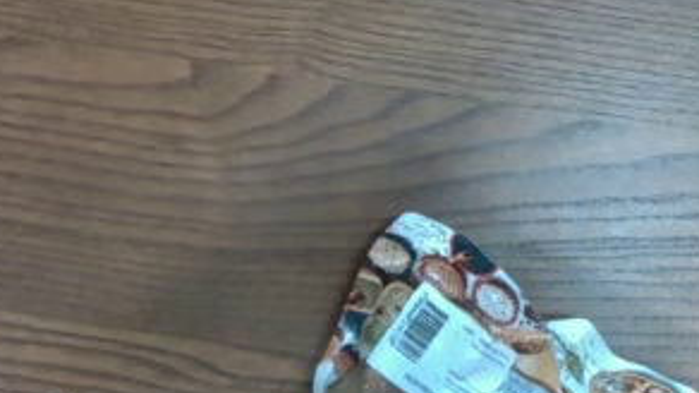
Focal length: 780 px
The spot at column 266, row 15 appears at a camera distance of 363 millimetres.
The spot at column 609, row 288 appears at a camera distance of 331 millimetres.
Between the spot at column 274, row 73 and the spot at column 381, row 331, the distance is 128 millimetres.
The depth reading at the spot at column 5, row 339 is 373 millimetres.
